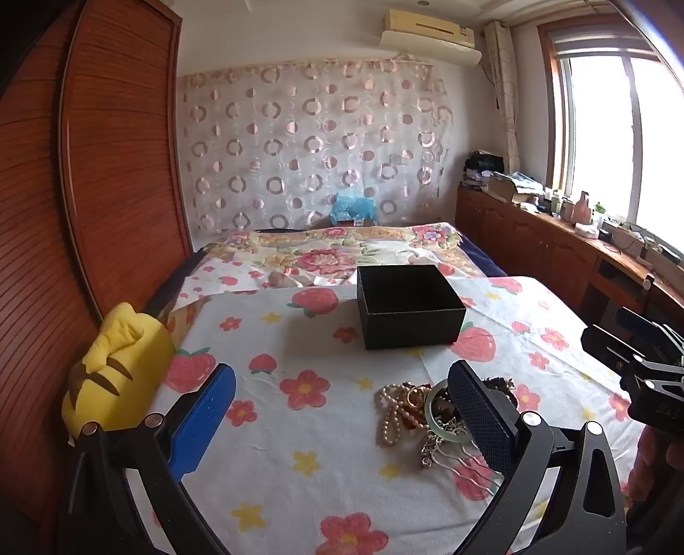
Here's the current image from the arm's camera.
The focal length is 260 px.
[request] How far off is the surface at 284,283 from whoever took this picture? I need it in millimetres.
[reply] 984 mm.
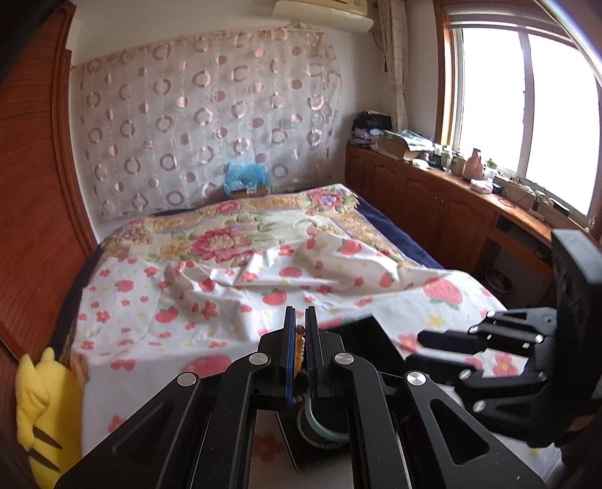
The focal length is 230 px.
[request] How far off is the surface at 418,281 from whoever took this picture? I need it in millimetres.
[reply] 553 mm.
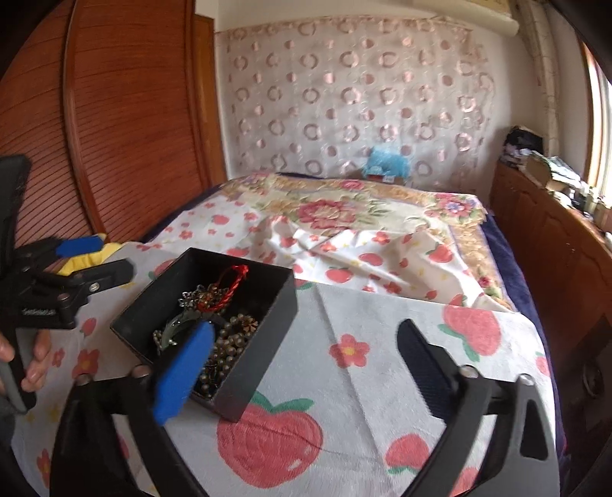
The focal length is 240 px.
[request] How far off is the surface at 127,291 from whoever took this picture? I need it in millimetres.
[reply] 261 mm.
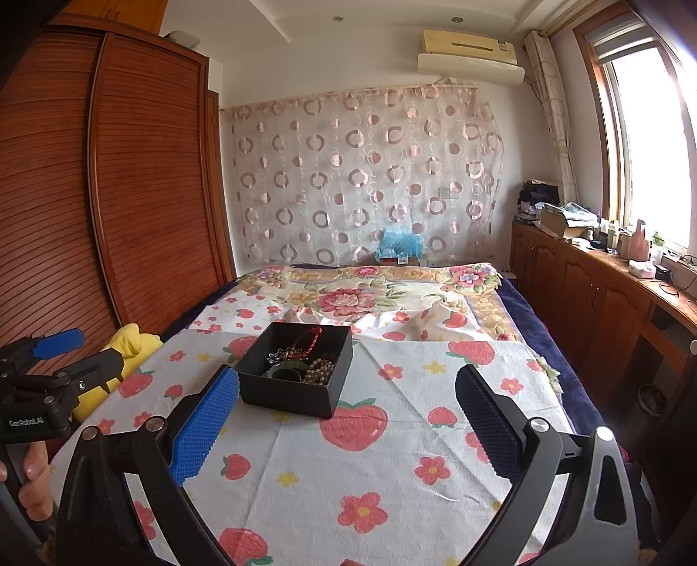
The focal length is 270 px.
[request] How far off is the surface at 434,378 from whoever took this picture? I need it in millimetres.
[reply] 344 mm.
